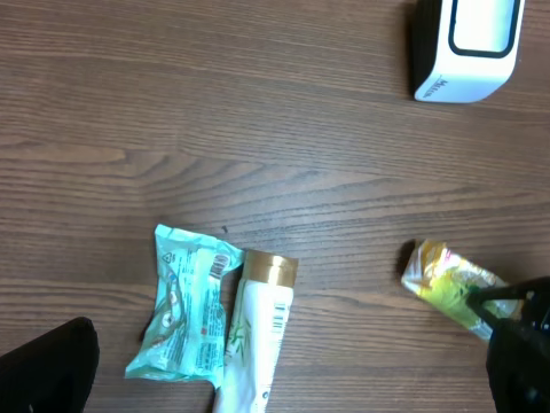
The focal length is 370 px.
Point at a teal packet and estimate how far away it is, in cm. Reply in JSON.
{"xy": [179, 356], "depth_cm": 30.4}
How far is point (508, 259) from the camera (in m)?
0.412
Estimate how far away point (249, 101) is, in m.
0.372
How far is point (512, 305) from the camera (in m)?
0.335
